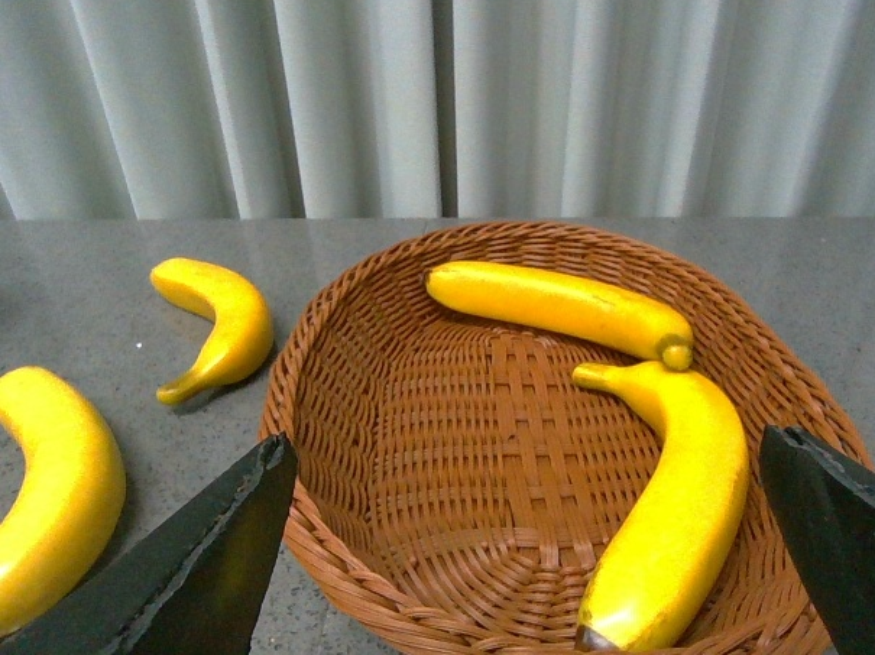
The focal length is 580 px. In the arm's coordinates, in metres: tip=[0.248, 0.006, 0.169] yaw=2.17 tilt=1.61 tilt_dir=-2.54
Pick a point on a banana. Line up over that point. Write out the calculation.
Banana: pixel (60, 524)
Spot straight below the gripper: below the picture
Gap right in the picture ≈ -0.180 m
Gap up in the picture ≈ 0.090 m
Picture right, in the arm's axes = (cos(yaw), sin(yaw)) = (cos(2.17), sin(2.17)) = (-0.564, 0.826)
Picture up, in the arm's axes = (-sin(yaw), cos(yaw)) = (-0.826, -0.564)
Move = gap right × picture right + gap up × picture up = -0.180 × (-0.564, 0.826) + 0.090 × (-0.826, -0.564) = (0.027, -0.199) m
New position = tip + move = (0.248, 0.006) + (0.027, -0.199) = (0.275, -0.193) m
Length of the move = √(0.027² + (-0.199)²) = 0.201 m
Lined up before moving (within 0.02 m)? 0.201 ≥ 0.02, so no
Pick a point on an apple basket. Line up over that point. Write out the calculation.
Apple basket: pixel (467, 485)
Spot straight below the gripper: below the picture
Gap right in the picture ≈ -0.011 m
Gap up in the picture ≈ 0.135 m
Picture right, in the arm's axes = (cos(yaw), sin(yaw)) = (cos(2.17), sin(2.17)) = (-0.564, 0.826)
Picture up, in the arm's axes = (-sin(yaw), cos(yaw)) = (-0.826, -0.564)
Move = gap right × picture right + gap up × picture up = -0.011 × (-0.564, 0.826) + 0.135 × (-0.826, -0.564) = (-0.105, -0.085) m
New position = tip + move = (0.248, 0.006) + (-0.105, -0.085) = (0.143, -0.079) m
Length of the move = √((-0.105)² + (-0.085)²) = 0.135 m
Lined up before moving (within 0.02 m)? 0.135 ≥ 0.02, so no
